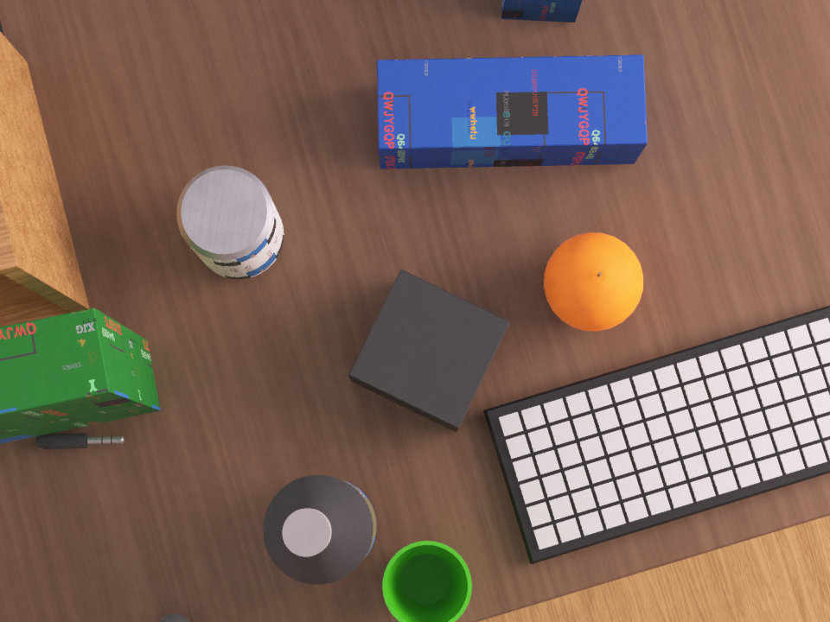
In this image, the depth of the cup at pixel [427, 583] is roughly 4ft.
Along the camera's viewing axis, the bottle at pixel [319, 529] is 3ft out.
Measured from the camera, the box at pixel [428, 350] is 4ft away.
The depth at the can at pixel [230, 222] is 4ft.
The camera sees the spot at pixel [603, 449] at a depth of 4ft.
Measured from the camera, the spot at pixel [563, 351] is 4ft away.
The spot at pixel [790, 239] sits 4ft from the camera.
